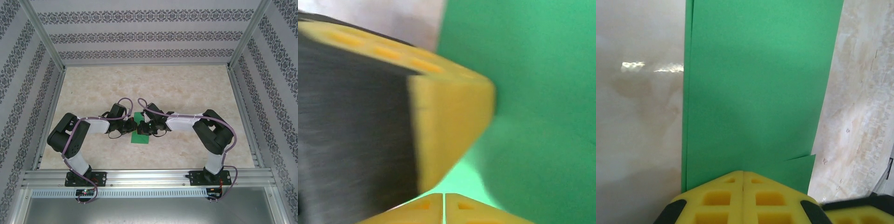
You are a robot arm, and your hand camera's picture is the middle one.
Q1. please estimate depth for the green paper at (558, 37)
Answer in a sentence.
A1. The green paper at (558, 37) sits about 0.07 m away.

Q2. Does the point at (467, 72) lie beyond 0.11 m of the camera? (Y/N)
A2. N

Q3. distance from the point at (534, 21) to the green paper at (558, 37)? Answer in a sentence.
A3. I get 0.01 m.

